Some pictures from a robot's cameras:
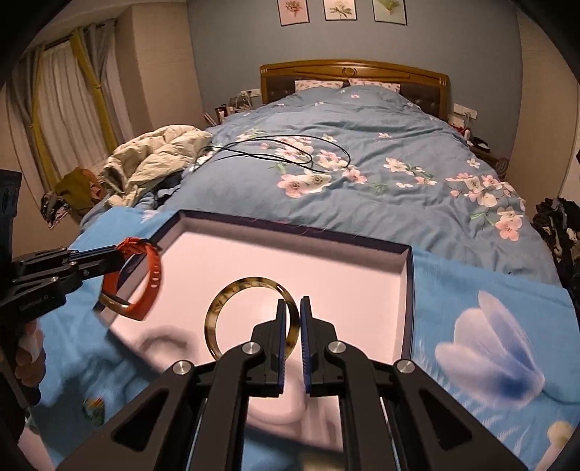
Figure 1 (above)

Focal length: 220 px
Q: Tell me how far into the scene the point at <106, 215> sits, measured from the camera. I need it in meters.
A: About 0.380 m.
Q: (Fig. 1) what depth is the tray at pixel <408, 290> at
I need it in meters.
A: About 0.174 m.
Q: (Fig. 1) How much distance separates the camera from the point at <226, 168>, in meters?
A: About 0.522 m.
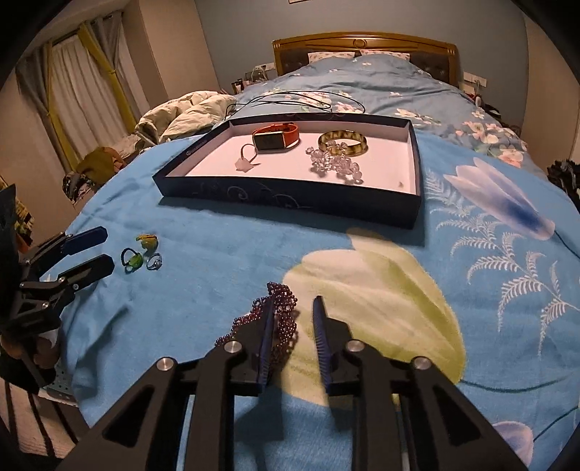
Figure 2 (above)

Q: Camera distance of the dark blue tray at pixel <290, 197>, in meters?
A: About 0.179 m.
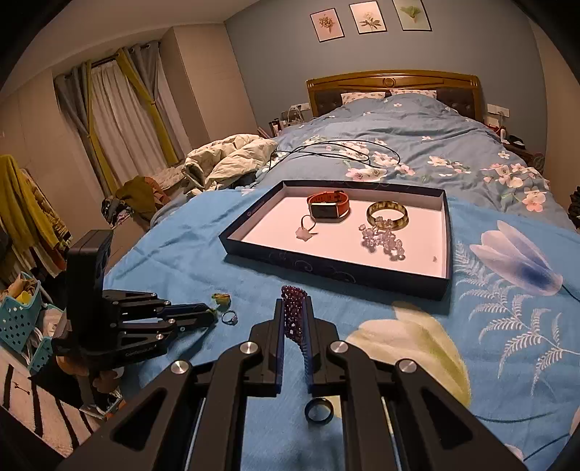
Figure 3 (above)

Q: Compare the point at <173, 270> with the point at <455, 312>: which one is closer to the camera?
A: The point at <455, 312>.
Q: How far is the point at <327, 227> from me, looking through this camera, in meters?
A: About 0.318 m.
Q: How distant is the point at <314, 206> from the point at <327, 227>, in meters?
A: About 0.039 m.
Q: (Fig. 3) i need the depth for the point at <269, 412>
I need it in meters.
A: About 0.146 m.
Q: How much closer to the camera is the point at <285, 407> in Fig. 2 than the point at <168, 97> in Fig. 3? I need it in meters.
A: 1.827 m.
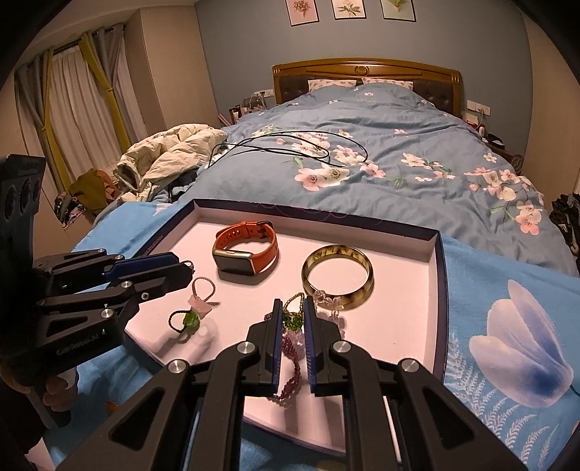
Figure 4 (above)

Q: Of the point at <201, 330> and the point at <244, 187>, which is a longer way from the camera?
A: The point at <244, 187>.
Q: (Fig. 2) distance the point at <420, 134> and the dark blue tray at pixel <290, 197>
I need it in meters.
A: About 0.231 m.
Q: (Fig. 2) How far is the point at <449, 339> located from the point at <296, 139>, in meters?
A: About 0.279 m.
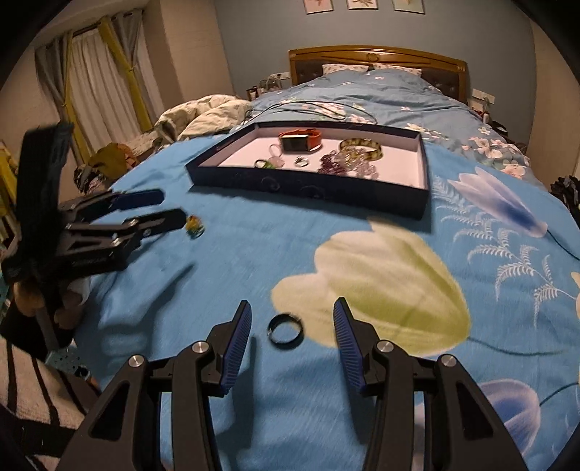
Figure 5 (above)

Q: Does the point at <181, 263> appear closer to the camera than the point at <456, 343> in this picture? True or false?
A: False.
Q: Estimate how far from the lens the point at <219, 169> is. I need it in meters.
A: About 0.244 m.
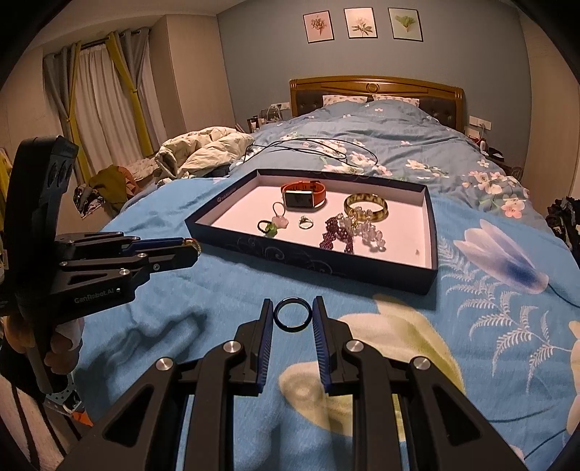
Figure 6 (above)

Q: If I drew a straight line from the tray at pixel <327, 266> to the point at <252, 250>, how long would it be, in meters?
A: About 0.085 m.
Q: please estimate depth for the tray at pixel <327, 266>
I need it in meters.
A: About 0.207 m.
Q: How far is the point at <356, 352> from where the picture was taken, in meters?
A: About 0.070 m.
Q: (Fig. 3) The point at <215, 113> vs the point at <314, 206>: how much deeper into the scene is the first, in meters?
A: About 1.841 m.
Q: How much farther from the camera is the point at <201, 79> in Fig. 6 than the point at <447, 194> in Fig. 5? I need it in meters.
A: 1.702 m.
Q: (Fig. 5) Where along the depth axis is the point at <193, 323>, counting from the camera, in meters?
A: About 0.142 m.
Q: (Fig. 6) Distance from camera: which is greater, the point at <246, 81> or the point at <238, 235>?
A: The point at <246, 81>.
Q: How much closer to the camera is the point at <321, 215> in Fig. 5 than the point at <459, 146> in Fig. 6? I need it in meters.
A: 0.594 m.
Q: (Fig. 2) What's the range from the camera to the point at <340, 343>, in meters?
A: About 0.082 m.
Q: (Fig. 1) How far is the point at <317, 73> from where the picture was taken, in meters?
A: About 1.564 m.
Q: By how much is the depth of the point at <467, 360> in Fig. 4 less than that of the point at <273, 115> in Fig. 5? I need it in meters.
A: 0.513 m.
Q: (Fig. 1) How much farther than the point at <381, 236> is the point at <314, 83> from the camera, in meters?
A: About 1.184 m.
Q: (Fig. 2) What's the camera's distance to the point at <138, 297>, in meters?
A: About 0.157 m.
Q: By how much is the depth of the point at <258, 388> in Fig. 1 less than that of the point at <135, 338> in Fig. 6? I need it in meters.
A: 0.106 m.
